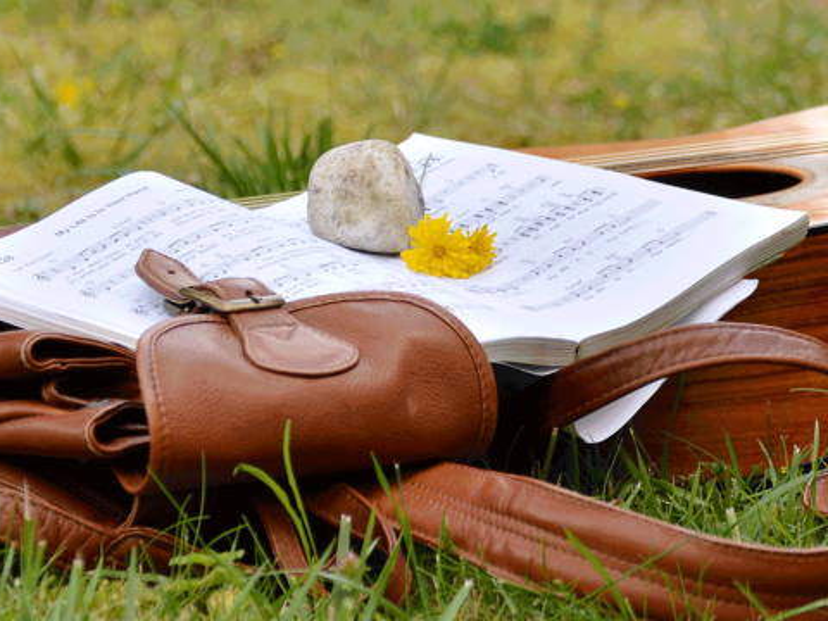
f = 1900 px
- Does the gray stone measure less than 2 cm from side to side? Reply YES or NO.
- NO
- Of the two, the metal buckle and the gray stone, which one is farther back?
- The gray stone
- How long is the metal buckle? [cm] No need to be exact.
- 4 cm
